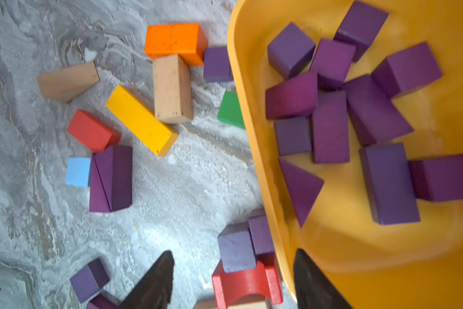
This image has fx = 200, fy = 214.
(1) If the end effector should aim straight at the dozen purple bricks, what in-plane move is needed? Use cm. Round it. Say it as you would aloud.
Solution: eight centimetres to the right / three centimetres up
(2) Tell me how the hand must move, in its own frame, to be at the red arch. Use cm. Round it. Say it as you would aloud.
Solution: one centimetre to the right / nine centimetres down / five centimetres forward
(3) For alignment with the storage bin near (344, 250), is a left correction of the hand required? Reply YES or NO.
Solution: NO
